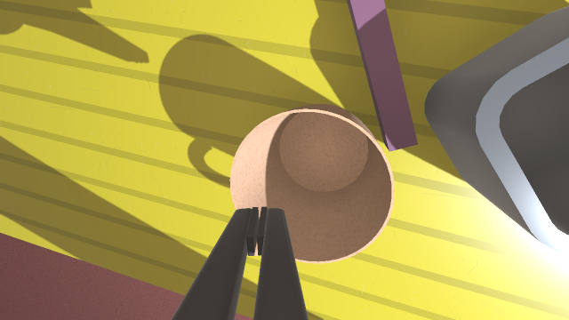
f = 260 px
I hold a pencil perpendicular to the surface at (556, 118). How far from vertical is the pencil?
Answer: around 0 deg
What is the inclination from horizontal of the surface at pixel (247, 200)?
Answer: around 89 deg
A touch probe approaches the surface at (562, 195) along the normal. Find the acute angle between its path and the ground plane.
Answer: around 0 deg
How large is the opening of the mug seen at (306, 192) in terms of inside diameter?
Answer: around 75 mm
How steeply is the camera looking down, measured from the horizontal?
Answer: around 70 deg
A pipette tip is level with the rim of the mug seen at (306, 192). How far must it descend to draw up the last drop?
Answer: around 83 mm
